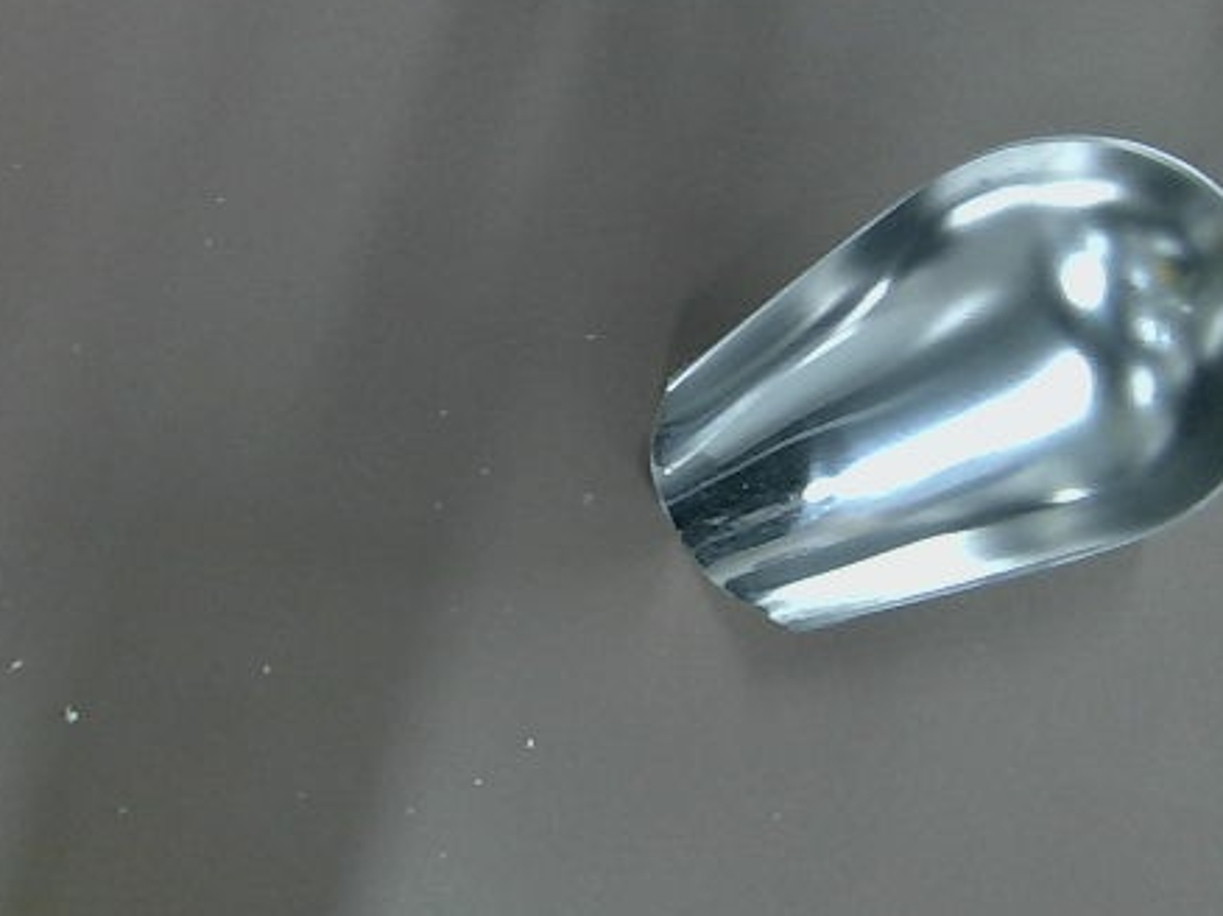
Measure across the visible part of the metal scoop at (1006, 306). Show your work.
Physical span ≈ 10.0 cm
Opposite edges: (965, 164), (1080, 561)
Span in pixels = √((1080 − 965)² + (561 − 164)²) = 413 px
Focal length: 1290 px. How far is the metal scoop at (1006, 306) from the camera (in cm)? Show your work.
Distance from the camera = focal length × physical span / span in pixels = 1290 × 10.0 / 413 = 31.2 cm
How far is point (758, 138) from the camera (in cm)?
34.8
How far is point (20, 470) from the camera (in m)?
0.338
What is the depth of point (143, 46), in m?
0.352
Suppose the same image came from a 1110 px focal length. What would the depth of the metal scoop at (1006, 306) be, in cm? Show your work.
Distance from the camera = focal length × physical span / span in pixels = 1110 × 10.0 / 413 = 26.9 cm
